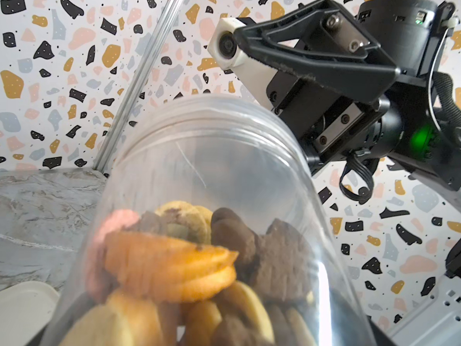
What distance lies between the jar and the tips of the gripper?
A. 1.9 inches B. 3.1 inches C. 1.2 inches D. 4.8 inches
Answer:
A
